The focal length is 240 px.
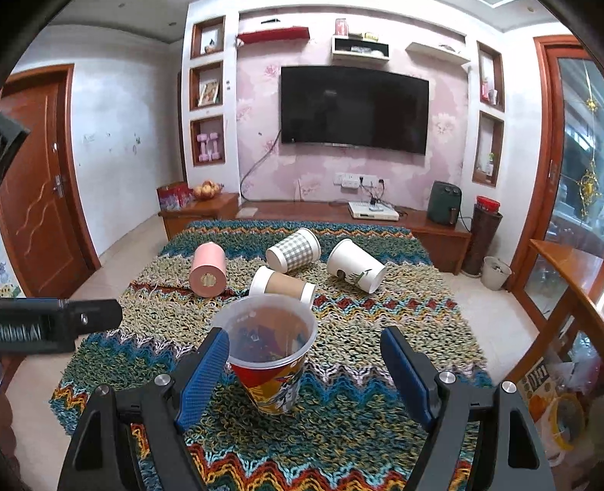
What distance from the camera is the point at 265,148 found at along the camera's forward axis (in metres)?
1.689

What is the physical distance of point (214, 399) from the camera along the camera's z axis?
217mm

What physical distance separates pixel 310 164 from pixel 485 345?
1.697 meters

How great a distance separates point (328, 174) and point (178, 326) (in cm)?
162.1

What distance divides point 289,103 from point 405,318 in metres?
1.637

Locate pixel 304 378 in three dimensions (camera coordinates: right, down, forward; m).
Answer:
(0.002, 0.158, 0.251)

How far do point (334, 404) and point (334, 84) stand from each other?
1.779 m

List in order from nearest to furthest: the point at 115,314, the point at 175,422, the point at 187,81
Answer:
the point at 175,422
the point at 115,314
the point at 187,81

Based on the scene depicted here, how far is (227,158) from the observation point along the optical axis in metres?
1.645

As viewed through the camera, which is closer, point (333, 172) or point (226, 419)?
point (226, 419)

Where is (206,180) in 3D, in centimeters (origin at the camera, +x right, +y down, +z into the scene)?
(-75.3, -52.3, 171.5)

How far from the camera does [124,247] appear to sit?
1956mm

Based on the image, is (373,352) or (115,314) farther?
(373,352)

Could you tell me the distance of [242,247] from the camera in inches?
21.37

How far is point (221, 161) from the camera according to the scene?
1667 mm

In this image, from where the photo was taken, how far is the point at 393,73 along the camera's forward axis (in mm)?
1291

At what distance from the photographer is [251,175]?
5.885ft
